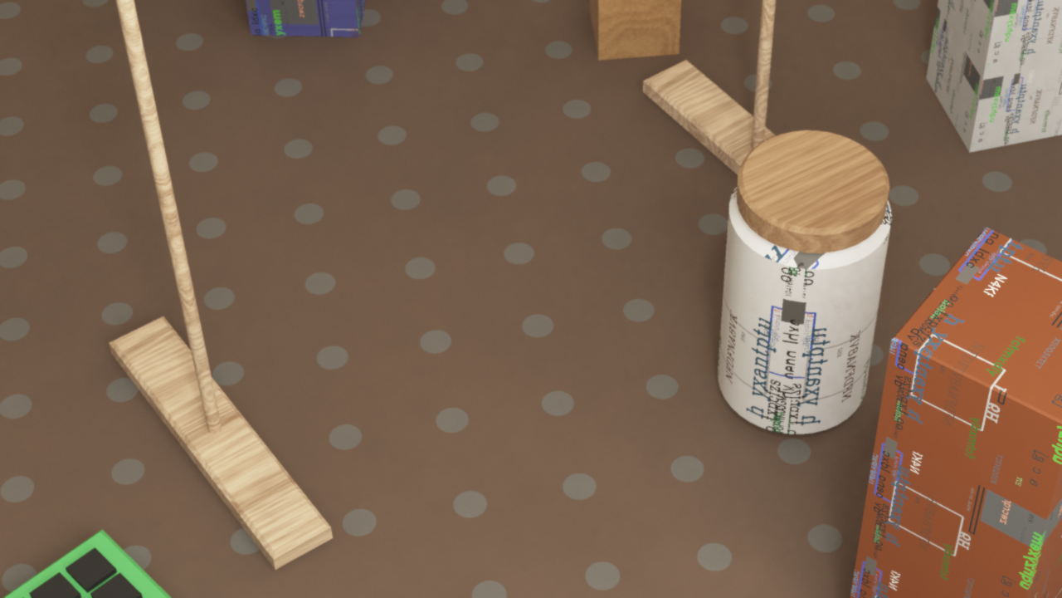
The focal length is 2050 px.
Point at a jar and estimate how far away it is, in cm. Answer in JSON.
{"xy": [802, 281], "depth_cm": 88.5}
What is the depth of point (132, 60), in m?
0.794
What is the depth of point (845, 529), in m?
0.929
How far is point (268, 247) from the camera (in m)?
1.060
